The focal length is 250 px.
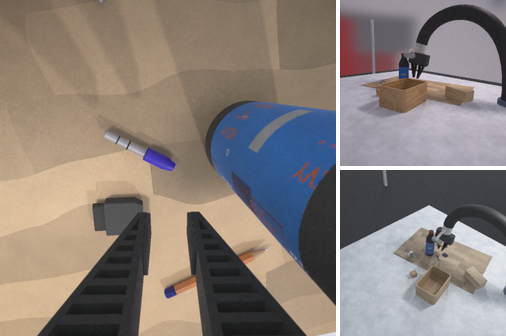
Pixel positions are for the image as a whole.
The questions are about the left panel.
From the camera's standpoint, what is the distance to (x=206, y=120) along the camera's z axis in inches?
6.64

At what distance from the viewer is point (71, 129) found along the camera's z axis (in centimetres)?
16.1

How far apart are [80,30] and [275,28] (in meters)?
0.119

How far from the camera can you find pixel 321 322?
0.243m

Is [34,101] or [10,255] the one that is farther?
[10,255]

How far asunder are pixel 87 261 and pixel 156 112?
4.99 inches

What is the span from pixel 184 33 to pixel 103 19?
0.048m

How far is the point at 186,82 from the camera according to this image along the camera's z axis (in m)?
0.160

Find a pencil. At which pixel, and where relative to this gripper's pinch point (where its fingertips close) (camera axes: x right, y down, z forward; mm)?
(192,281), offset (19, 63, 67)

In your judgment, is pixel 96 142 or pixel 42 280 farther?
pixel 42 280

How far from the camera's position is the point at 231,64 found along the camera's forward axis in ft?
0.521

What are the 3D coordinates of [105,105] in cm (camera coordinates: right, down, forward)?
(-4.0, -4.0, 15.9)

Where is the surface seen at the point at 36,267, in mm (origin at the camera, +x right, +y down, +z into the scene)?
(-102, 77, 191)

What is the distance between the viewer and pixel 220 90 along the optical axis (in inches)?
6.43

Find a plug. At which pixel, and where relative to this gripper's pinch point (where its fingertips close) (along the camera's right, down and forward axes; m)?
[141,151], offset (-0.018, -0.041, 0.027)

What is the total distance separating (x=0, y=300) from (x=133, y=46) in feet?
0.712

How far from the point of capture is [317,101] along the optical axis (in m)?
0.173

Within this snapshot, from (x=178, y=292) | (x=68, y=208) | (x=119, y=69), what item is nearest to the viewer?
(x=119, y=69)

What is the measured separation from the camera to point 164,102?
0.162 m
